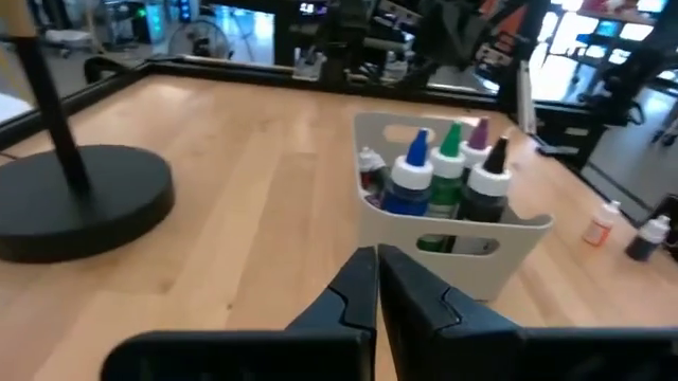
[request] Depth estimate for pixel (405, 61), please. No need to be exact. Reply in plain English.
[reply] Looking through the camera, pixel (405, 61) is about 94 cm away.
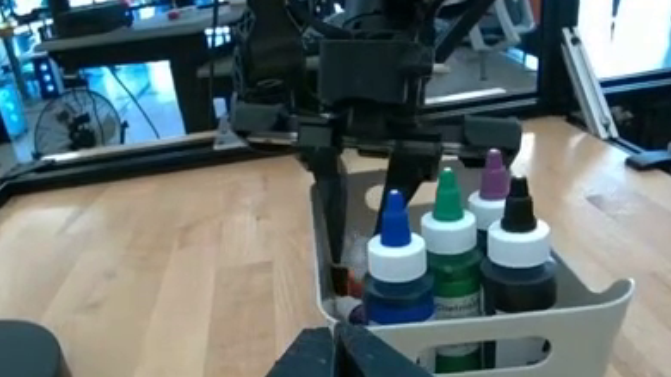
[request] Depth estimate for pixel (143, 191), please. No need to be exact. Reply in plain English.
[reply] Looking through the camera, pixel (143, 191) is about 68 cm away.
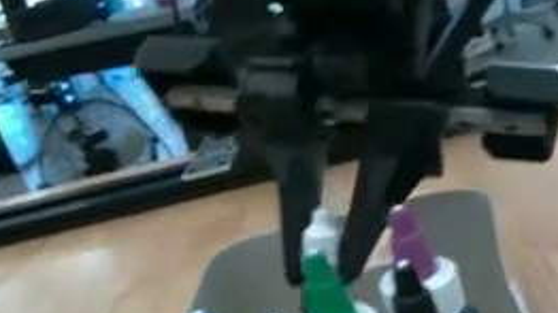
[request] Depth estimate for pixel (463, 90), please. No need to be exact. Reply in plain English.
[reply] Looking through the camera, pixel (463, 90) is about 28 cm away.
